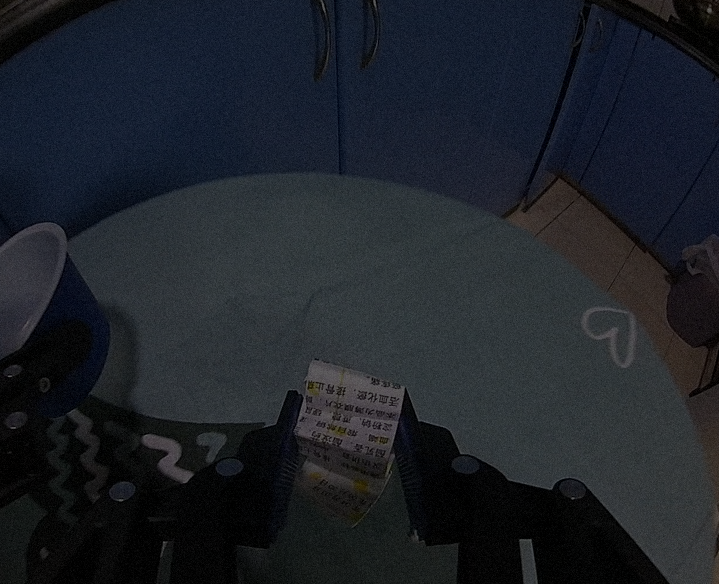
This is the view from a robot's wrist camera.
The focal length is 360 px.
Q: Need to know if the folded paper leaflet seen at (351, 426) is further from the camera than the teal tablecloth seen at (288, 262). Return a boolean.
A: false
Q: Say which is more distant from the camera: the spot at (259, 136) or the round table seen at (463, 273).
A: the spot at (259, 136)
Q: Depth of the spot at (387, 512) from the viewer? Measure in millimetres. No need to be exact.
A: approx. 124 mm
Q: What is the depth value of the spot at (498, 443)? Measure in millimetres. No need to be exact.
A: approx. 141 mm
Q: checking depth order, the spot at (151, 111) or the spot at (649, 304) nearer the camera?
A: the spot at (151, 111)
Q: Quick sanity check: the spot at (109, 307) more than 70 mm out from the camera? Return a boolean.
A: true
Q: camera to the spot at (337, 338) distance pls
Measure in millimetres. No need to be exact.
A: approx. 171 mm
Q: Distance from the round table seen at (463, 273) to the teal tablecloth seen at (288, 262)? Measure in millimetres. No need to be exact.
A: approx. 98 mm
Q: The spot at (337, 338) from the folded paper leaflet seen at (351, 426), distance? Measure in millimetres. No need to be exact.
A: approx. 70 mm
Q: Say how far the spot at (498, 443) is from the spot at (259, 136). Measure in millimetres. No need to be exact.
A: approx. 356 mm
